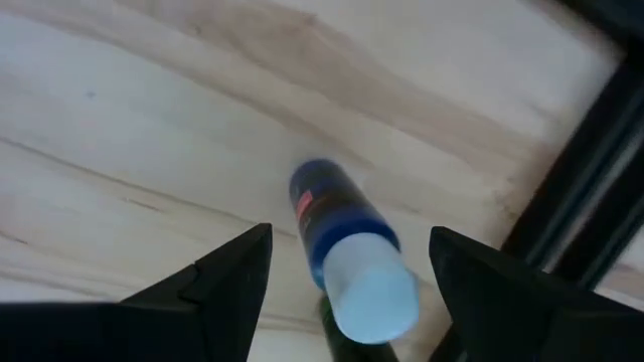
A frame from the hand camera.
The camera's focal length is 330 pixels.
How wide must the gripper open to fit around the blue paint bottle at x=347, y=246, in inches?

1.2 in

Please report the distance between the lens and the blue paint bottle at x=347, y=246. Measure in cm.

10.4 cm

